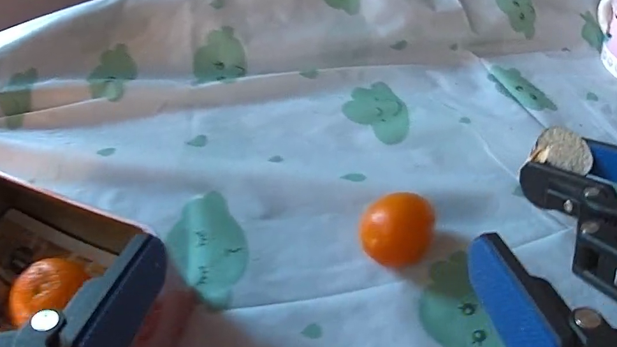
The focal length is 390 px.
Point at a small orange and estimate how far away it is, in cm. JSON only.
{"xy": [396, 226], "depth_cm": 16.6}
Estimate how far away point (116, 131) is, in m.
0.25
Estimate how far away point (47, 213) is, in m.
0.17
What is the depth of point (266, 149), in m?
0.24
